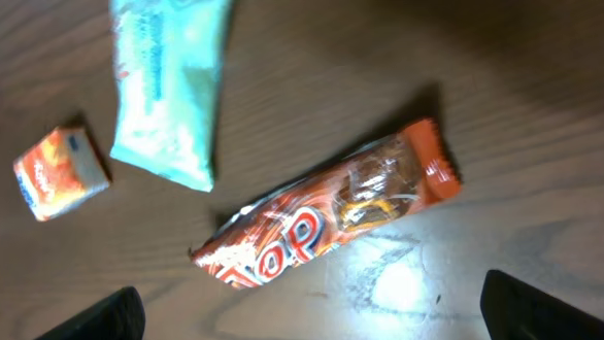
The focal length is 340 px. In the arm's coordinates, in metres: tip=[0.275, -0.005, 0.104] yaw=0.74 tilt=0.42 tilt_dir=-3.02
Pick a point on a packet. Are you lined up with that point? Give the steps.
Packet: pixel (394, 178)
Where the gripper would land: (361, 220)
Offset right in the image ≈ 0.016 m
Offset up in the image ≈ 0.023 m
Image right, in the arm's axes = (cos(yaw), sin(yaw)) = (cos(0.74), sin(0.74)) = (0.738, 0.674)
Image up, in the arm's axes = (-sin(yaw), cos(yaw)) = (-0.674, 0.738)
Move = offset right × image right + offset up × image up = 0.016 × (0.738, 0.674) + 0.023 × (-0.674, 0.738) = (-0.004, 0.028) m
New position = tip + move = (0.275, -0.005) + (-0.004, 0.028) = (0.271, 0.023) m
Length of the move = √((-0.004)² + 0.028²) = 0.028 m
Lined up (within 0.02 m)? 0.028 ≥ 0.02, so no
